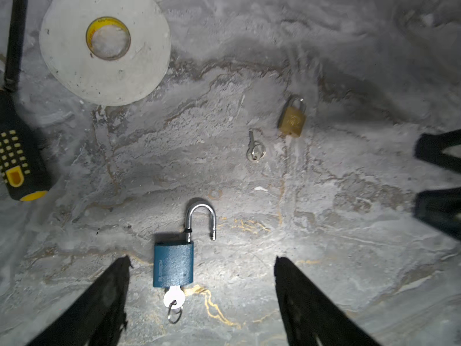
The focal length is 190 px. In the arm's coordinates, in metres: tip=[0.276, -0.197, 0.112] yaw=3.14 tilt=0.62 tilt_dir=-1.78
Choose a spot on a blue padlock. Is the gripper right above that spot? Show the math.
Blue padlock: pixel (172, 270)
Where the gripper would land: (187, 232)
Gap right in the image: about -0.014 m
Gap up in the image: about -0.030 m
Image right, in the arm's axes = (cos(yaw), sin(yaw)) = (cos(3.14), sin(3.14)) = (-1.000, 0.002)
Image up, in the arm's axes = (-sin(yaw), cos(yaw)) = (-0.002, -1.000)
Move = gap right * image right + gap up * image up = -0.014 * (-1.000, 0.002) + (-0.030) * (-0.002, -1.000) = (0.014, 0.030) m
Goal = tip + move = (0.276, -0.197) + (0.014, 0.030) = (0.290, -0.167) m
Length of the move = sqrt(0.014^2 + 0.030^2) = 0.033 m
Lined up (within 0.02 m)? 0.033 >= 0.02, so no
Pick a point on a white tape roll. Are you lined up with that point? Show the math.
White tape roll: pixel (115, 82)
Where the gripper would land: (187, 232)
Gap right in the image: about -0.071 m
Gap up in the image: about 0.133 m
Image right, in the arm's axes = (cos(yaw), sin(yaw)) = (cos(3.14), sin(3.14)) = (-1.000, 0.002)
Image up, in the arm's axes = (-sin(yaw), cos(yaw)) = (-0.002, -1.000)
Move = gap right * image right + gap up * image up = -0.071 * (-1.000, 0.002) + 0.133 * (-0.002, -1.000) = (0.071, -0.133) m
Goal = tip + move = (0.276, -0.197) + (0.071, -0.133) = (0.347, -0.330) m
Length of the move = sqrt(0.071^2 + (-0.133)^2) = 0.151 m
Lined up (within 0.02 m)? 0.151 >= 0.02, so no
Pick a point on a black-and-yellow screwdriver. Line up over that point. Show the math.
Black-and-yellow screwdriver: pixel (13, 142)
Where the gripper would land: (187, 232)
Gap right in the image: about -0.141 m
Gap up in the image: about 0.074 m
Image right, in the arm's axes = (cos(yaw), sin(yaw)) = (cos(3.14), sin(3.14)) = (-1.000, 0.002)
Image up, in the arm's axes = (-sin(yaw), cos(yaw)) = (-0.002, -1.000)
Move = gap right * image right + gap up * image up = -0.141 * (-1.000, 0.002) + 0.074 * (-0.002, -1.000) = (0.141, -0.074) m
Goal = tip + move = (0.276, -0.197) + (0.141, -0.074) = (0.417, -0.271) m
Length of the move = sqrt(0.141^2 + (-0.074)^2) = 0.159 m
Lined up already (within 0.02 m)? 0.159 >= 0.02, so no
